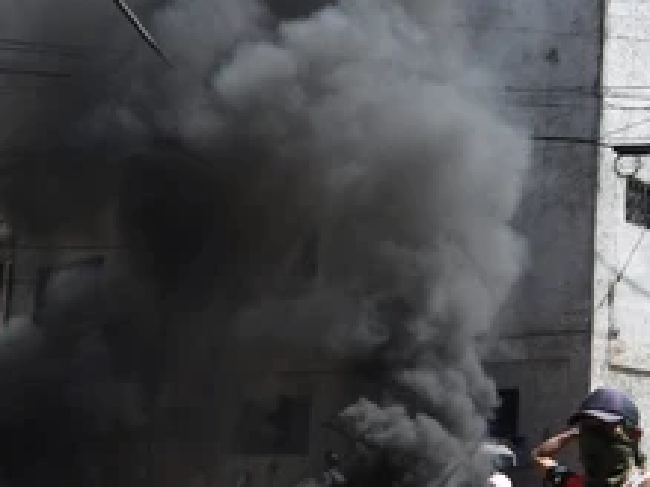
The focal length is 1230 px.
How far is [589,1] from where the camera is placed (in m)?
15.7

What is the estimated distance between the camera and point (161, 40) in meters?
12.1

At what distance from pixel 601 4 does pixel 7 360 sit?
9041 mm

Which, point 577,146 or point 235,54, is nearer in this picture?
point 235,54

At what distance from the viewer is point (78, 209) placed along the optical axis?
41.3 feet

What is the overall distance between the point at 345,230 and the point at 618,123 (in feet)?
18.0

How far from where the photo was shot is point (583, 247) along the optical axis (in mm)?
15053

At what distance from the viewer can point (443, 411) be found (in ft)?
32.7

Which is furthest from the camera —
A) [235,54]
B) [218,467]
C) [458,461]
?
[218,467]

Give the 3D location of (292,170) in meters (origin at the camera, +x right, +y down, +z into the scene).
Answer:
(-0.31, -0.68, 11.66)

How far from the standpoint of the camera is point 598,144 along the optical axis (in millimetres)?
15199

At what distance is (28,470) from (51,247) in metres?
4.03

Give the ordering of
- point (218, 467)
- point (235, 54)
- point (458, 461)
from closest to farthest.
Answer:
point (458, 461)
point (235, 54)
point (218, 467)

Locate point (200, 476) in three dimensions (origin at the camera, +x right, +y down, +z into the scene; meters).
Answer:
(-1.41, 2.64, 13.83)

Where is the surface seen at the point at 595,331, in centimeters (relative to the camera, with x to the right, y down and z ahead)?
(324, 105, 1474)

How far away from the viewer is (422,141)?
37.8 feet

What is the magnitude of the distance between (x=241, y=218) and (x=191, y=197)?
1.72 ft

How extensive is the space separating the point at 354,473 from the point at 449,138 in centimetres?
368

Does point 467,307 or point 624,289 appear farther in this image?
point 624,289

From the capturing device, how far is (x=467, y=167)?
1165 cm

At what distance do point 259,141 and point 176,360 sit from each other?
231cm

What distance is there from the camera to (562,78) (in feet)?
51.5
